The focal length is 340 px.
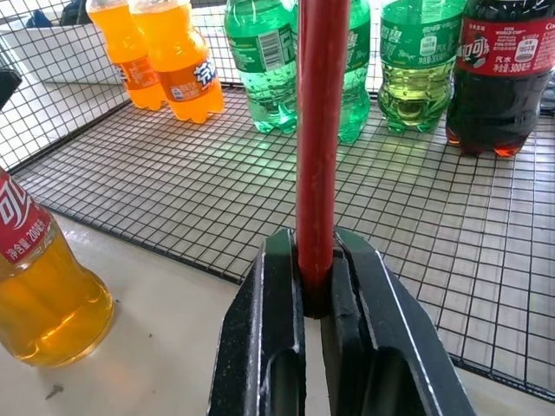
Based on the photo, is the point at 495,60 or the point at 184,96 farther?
the point at 184,96

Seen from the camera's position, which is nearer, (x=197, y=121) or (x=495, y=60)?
(x=495, y=60)

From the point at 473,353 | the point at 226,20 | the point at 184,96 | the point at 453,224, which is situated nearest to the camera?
the point at 473,353

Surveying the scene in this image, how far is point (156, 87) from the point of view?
0.434 metres

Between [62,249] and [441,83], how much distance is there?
295 millimetres

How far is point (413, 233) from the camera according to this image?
0.220m

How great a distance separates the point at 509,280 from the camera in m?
0.184

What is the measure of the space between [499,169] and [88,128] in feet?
1.466

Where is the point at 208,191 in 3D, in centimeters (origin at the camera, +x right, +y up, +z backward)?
(-5.6, 1.3, -29.5)

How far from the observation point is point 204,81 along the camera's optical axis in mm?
369

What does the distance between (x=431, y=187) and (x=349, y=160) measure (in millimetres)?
71

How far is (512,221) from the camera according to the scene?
0.213 meters

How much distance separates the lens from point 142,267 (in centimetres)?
24.4

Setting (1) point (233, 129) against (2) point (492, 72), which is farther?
(1) point (233, 129)

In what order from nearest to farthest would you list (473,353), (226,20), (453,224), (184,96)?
(473,353) < (453,224) < (226,20) < (184,96)

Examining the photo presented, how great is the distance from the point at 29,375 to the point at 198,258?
0.119 m

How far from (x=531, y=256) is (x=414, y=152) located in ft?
0.398

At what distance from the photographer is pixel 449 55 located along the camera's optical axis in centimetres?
25.4

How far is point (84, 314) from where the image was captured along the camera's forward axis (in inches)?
7.98

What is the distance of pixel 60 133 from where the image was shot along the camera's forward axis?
0.425m

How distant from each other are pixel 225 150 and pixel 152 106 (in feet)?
0.546

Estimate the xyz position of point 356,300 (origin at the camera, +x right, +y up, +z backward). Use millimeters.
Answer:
(16, -18, -65)

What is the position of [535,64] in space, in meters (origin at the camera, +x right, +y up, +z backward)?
(0.169, 0.092, -0.218)
